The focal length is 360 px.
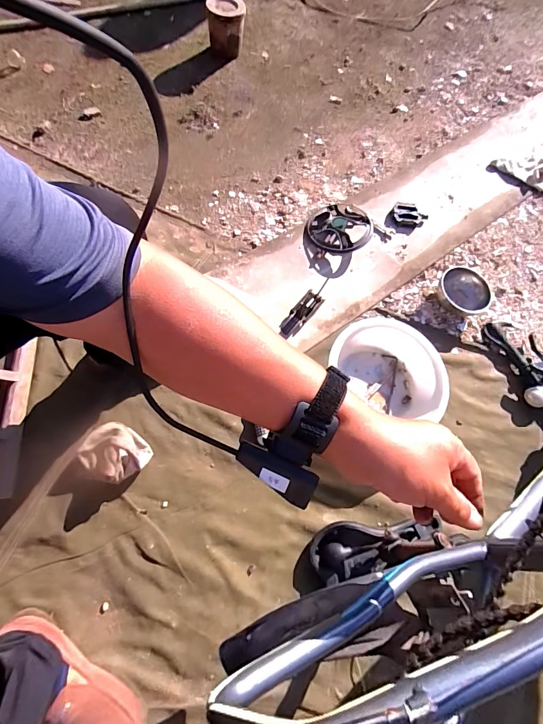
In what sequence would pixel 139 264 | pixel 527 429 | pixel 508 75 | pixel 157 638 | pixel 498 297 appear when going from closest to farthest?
pixel 139 264
pixel 157 638
pixel 527 429
pixel 498 297
pixel 508 75

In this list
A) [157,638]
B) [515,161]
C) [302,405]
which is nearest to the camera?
[302,405]

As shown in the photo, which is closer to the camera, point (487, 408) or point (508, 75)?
point (487, 408)

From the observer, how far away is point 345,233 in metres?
0.908

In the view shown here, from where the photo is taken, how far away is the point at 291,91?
1141 millimetres

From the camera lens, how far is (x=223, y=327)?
274mm

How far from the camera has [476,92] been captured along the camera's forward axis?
1119 mm

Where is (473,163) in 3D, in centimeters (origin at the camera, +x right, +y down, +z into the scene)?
(62.5, -62.1, 104.3)

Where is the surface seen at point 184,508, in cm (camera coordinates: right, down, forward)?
(-16.4, 26.4, 71.1)

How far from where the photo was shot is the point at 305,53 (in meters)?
1.179

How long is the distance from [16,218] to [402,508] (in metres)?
0.777

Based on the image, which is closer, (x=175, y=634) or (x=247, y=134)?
(x=175, y=634)

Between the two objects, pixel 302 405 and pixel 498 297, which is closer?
pixel 302 405

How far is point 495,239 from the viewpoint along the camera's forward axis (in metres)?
0.977

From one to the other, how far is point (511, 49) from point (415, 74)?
15.34 inches

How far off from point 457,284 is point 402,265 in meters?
0.143

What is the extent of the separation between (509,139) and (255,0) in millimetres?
1116

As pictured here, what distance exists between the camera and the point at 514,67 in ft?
3.800

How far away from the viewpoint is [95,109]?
40.40 inches

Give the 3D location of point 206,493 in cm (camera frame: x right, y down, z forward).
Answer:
(-12.5, 24.3, 72.4)

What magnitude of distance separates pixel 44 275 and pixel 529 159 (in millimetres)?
1370

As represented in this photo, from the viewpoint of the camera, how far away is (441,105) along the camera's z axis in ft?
3.597

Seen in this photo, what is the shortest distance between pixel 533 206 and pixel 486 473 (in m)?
0.801
